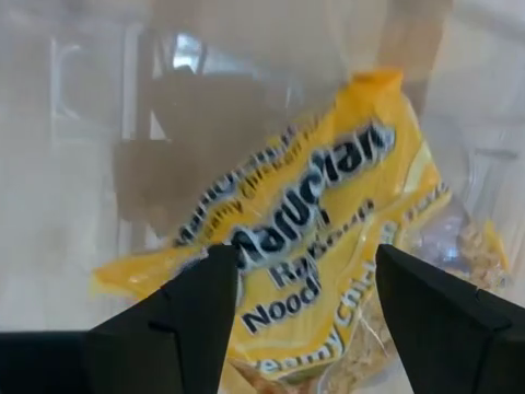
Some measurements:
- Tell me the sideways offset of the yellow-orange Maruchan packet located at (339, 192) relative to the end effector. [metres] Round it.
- I'd say 0.01 m to the right.
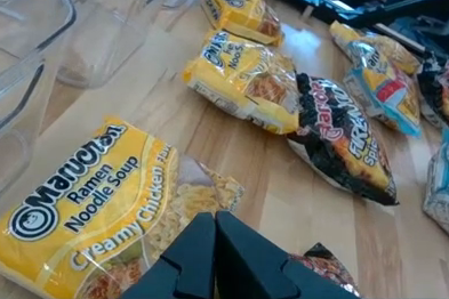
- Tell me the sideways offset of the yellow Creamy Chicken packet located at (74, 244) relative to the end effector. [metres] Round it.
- I'd say 0.06 m to the left.
